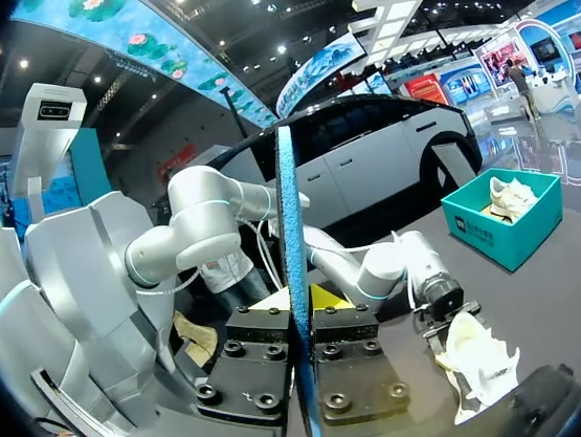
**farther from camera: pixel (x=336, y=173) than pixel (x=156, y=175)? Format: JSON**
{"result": false}

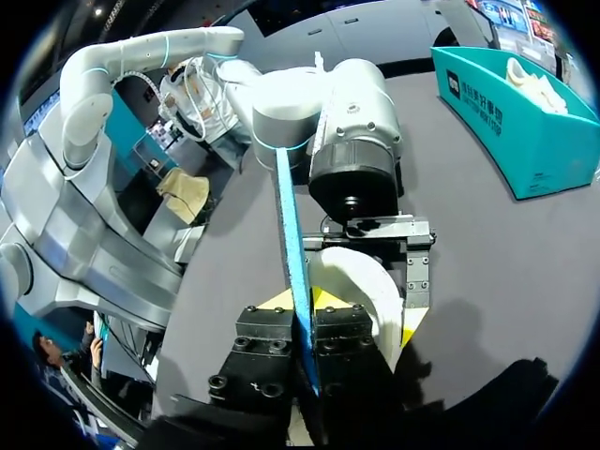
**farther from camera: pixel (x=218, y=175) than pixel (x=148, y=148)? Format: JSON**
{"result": true}

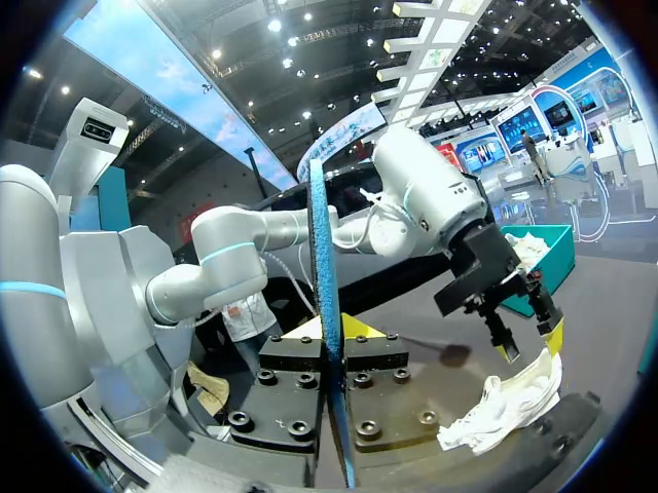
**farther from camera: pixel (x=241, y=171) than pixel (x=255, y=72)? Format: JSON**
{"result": true}

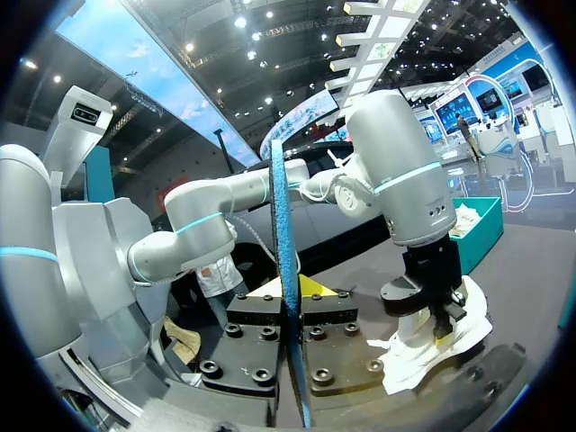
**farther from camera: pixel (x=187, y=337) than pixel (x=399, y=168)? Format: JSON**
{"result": true}

